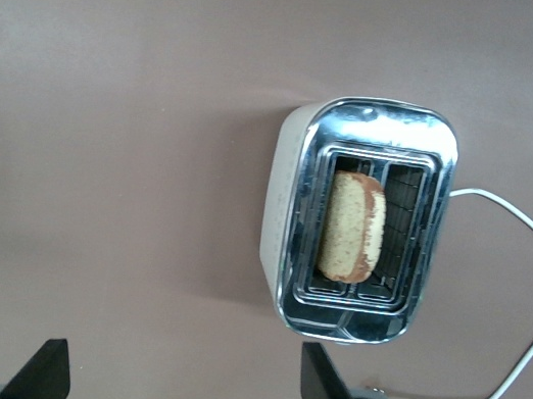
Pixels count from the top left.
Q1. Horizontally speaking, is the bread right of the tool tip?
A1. Yes

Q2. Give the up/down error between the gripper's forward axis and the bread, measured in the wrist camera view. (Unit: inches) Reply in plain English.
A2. On the wrist cam picture, the bread is away from where the fingers aim, vertically, by 0.4 in up.

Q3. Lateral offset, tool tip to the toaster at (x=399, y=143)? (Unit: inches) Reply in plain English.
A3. The left/right gap between the gripper fingers and the toaster measures 7.3 in right.

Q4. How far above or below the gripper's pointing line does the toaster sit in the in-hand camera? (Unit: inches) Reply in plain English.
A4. In the gripper frame, the vertical correction needed to align with the toaster is 3.7 in up.

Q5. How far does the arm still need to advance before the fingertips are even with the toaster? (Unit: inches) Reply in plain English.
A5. The forward distance from the fingertips along the gripper's pointing direction to the toaster is 8.5 in.

